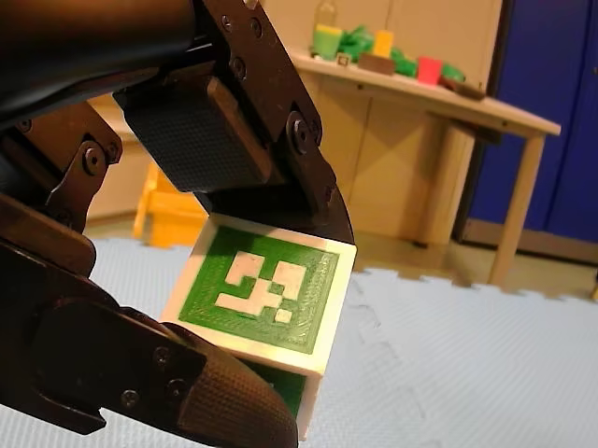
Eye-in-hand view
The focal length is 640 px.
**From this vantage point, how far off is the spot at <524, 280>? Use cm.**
216.1 cm

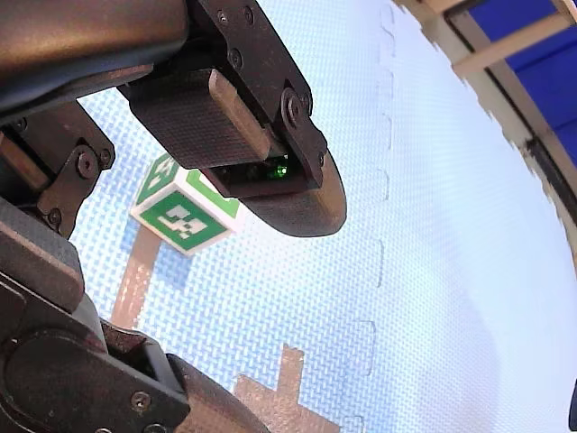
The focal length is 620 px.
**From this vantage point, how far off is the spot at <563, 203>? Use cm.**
262.1 cm

